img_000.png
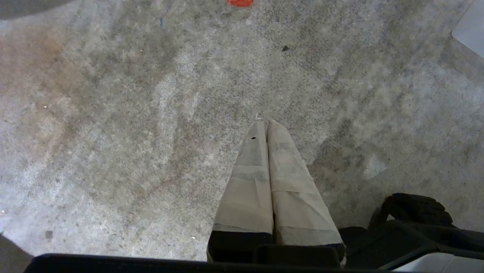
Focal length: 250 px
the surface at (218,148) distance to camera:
53.1 centimeters.
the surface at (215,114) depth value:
51.8 centimeters.
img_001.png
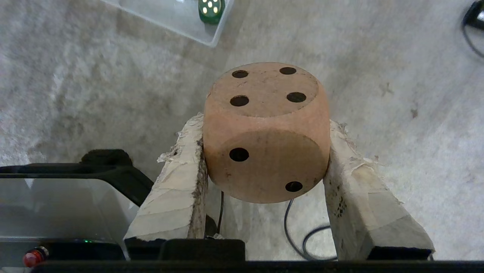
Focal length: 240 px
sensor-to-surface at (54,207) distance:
34.5 centimeters.
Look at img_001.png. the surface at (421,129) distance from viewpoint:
55.1 centimeters.
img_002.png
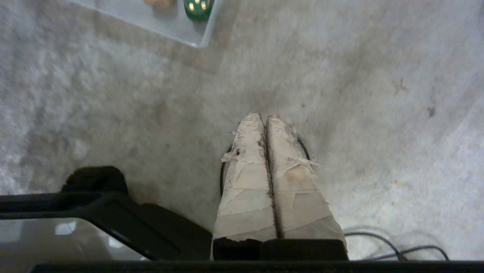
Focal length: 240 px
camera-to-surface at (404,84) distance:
48.1 centimeters.
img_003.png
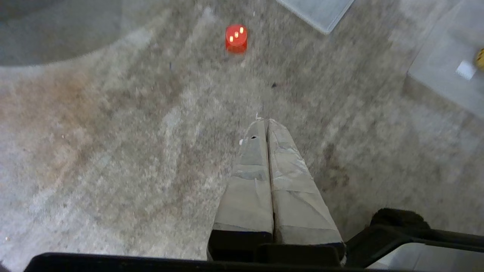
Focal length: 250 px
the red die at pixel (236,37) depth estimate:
53.9 centimeters.
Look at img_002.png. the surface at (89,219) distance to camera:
29.5 centimeters.
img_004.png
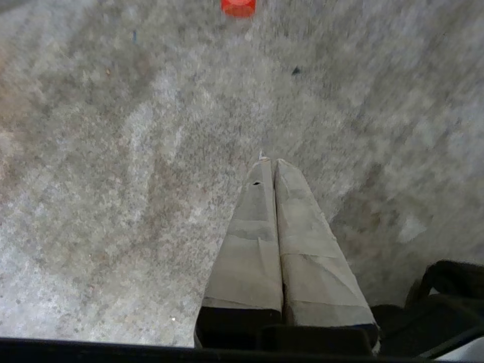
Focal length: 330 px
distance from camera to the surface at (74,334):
57.6 centimeters.
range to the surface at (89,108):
51.8 centimeters.
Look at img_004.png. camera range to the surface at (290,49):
50.4 centimeters.
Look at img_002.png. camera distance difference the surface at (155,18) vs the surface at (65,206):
15.9 centimeters.
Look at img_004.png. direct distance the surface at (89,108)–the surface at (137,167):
11.9 centimeters.
